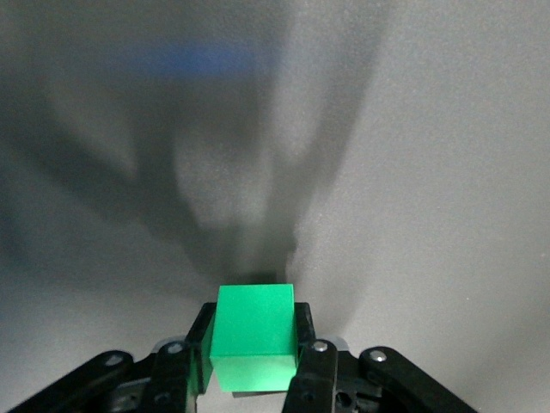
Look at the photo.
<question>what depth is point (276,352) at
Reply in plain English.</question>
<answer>Close to 13.0 centimeters.</answer>
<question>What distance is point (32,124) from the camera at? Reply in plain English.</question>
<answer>Approximately 11.9 centimeters.</answer>
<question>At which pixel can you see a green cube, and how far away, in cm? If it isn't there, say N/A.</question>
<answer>(253,335), 13.5 centimeters</answer>
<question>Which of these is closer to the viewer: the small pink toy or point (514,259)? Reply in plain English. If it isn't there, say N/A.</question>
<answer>N/A</answer>
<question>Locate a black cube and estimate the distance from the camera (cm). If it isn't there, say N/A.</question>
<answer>N/A</answer>
